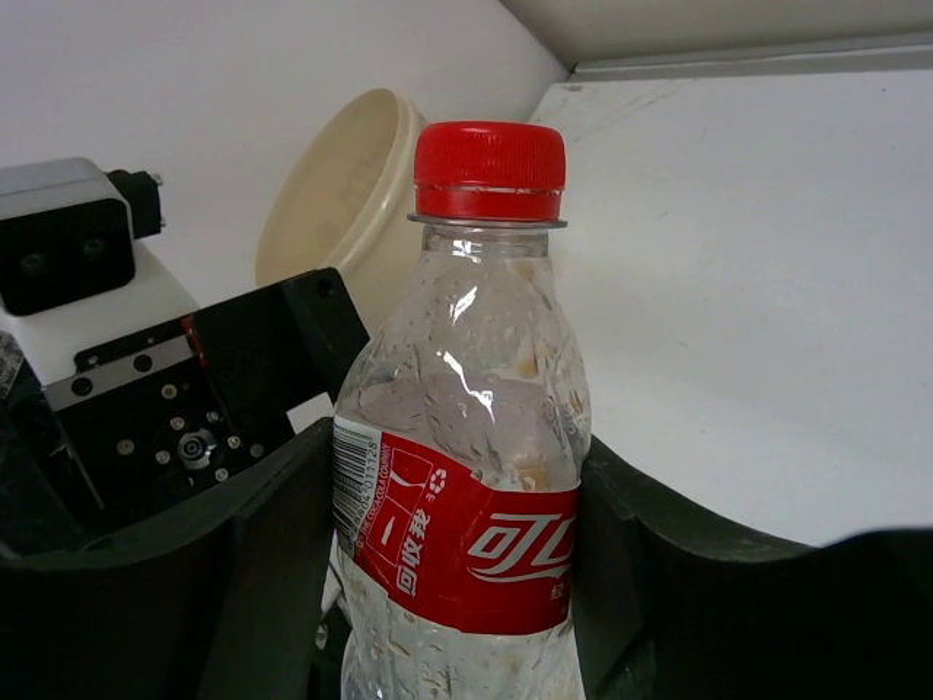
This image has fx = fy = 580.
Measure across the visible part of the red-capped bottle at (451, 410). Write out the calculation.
Real size ≈ 5.2 cm
Edges: (336, 410), (589, 410)
Size in the image = 589 − 336 = 253 px
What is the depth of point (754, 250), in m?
0.48
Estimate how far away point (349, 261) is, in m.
0.47
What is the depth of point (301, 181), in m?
0.64
